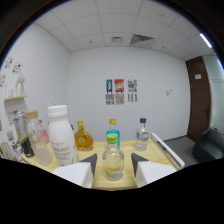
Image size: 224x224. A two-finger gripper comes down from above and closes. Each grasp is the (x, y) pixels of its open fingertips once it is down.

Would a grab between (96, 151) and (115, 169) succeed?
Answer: No

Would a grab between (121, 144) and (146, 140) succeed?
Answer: No

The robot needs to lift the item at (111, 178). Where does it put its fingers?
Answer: [[96, 151], [128, 153]]

